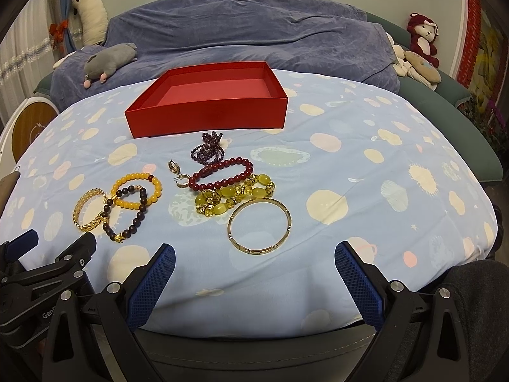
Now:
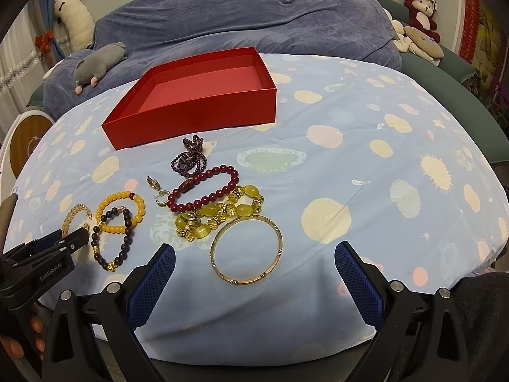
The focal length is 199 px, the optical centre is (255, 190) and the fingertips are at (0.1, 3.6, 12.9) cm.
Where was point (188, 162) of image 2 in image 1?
[207, 153]
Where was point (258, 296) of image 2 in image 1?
[269, 264]
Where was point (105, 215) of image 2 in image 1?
[121, 191]
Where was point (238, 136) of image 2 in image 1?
[251, 136]
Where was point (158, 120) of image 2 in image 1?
[180, 115]
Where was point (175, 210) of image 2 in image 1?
[196, 189]
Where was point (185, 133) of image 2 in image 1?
[202, 129]
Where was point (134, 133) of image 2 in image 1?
[153, 125]
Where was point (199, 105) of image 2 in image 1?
[216, 106]
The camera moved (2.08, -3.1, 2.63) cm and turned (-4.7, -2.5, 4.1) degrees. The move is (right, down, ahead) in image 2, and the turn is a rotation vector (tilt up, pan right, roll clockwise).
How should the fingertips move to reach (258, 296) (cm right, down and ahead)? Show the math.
Match in image 1: (269, 264)
Lens distortion: too large to triangulate
Depth by eye ≈ 13.1 cm
Right of the camera ≈ 0.2 cm
Down from the camera ≈ 7.7 cm
From the fingertips = (right, down, depth) - fingertips = (0.2, 7.7, 13.1) - (0.1, 3.6, 12.9) = (0.1, 4.1, 0.2) cm
Would the fingertips close on that exact spot? no
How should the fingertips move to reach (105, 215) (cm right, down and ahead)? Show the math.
Match in image 1: (121, 191)
Lens distortion: too large to triangulate
Depth by eye ≈ 17.3 cm
Right of the camera ≈ -16.5 cm
Down from the camera ≈ 2.7 cm
From the fingertips = (right, down, depth) - fingertips = (-16.5, 2.7, 17.3) - (0.1, 3.6, 12.9) = (-16.6, -0.9, 4.4) cm
Would the fingertips close on that exact spot? no
